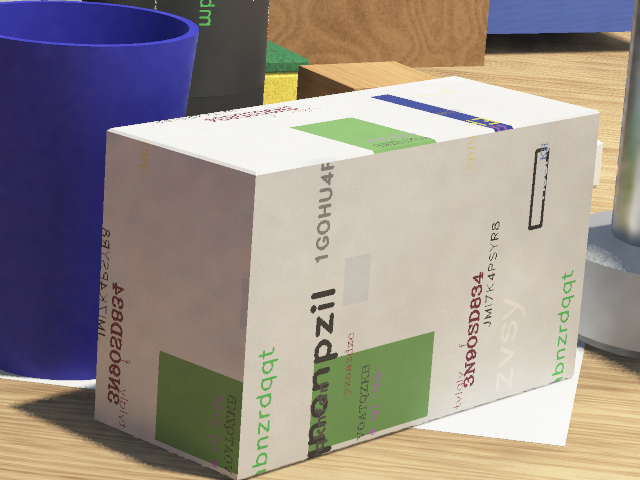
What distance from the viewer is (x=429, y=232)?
2.290 feet

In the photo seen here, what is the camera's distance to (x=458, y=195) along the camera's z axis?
704 mm

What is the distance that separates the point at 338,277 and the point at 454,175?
5.4cm

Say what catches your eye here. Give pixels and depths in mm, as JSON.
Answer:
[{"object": "box", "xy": [338, 267], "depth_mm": 671}]

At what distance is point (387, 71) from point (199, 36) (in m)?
0.091

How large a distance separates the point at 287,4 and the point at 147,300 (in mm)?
575

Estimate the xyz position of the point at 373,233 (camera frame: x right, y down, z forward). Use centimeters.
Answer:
(1.6, -0.2, 67.9)

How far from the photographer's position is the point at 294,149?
66.6 cm

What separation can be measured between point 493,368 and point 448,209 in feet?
0.208

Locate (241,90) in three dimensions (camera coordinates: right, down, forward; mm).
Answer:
(-33, -63, 984)

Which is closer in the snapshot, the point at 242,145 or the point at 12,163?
the point at 242,145

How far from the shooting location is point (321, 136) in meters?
0.685

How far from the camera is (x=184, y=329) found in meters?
0.666

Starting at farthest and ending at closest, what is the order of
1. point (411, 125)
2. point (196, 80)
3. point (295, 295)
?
point (196, 80) > point (411, 125) > point (295, 295)

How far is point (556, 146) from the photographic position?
2.411 feet

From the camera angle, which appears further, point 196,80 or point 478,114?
point 196,80

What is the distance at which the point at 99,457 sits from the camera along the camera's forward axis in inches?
26.51

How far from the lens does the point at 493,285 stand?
2.387ft
